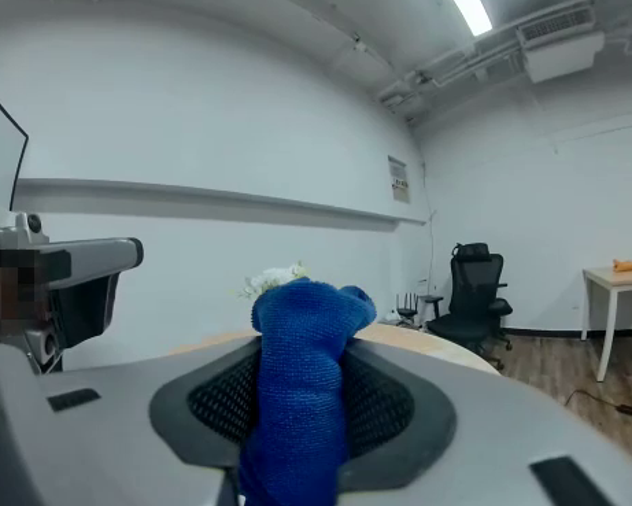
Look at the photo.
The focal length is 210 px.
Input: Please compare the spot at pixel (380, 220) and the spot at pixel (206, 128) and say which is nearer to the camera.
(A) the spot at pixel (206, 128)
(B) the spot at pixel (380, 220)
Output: (A) the spot at pixel (206, 128)
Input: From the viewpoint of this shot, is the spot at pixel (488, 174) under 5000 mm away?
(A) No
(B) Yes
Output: (B) Yes
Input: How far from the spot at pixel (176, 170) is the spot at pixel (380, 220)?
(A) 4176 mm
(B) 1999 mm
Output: (B) 1999 mm
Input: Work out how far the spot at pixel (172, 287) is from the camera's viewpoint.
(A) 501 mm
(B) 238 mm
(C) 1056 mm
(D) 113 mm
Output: (C) 1056 mm
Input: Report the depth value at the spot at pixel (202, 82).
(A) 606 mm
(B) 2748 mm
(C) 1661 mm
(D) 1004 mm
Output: (D) 1004 mm
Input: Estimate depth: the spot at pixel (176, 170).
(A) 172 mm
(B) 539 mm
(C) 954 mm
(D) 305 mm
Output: (C) 954 mm
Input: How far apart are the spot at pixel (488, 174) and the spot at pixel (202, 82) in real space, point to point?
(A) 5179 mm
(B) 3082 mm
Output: (B) 3082 mm
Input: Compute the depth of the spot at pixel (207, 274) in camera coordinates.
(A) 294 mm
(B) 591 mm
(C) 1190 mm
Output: (C) 1190 mm
